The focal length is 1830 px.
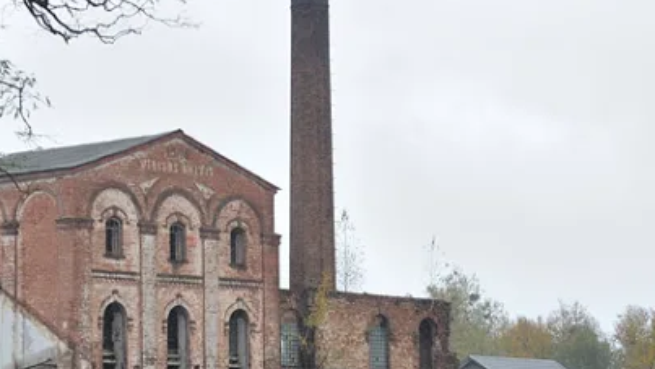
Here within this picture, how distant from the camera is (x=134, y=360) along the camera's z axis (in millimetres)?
46249

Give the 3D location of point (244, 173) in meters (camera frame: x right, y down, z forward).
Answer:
(-2.25, -0.31, 49.57)

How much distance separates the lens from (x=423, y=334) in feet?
180

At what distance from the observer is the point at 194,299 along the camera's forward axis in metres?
48.1

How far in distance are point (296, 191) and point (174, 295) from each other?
6132 millimetres

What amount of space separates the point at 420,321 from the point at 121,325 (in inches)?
448

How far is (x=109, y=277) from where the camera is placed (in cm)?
4593

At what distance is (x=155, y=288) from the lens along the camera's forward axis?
47.1 meters

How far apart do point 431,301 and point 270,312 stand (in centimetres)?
687

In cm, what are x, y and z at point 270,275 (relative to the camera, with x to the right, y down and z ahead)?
(-156, 250, 5017)

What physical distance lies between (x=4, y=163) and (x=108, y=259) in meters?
26.7

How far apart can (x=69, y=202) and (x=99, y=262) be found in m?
1.77

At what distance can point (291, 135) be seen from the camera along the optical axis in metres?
51.9

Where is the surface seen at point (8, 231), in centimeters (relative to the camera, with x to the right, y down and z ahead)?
(-808, 119, 4605)

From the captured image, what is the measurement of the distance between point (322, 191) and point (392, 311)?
179 inches

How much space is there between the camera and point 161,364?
154ft

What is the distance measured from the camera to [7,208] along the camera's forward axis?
4609cm

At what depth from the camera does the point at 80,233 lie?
45.2m
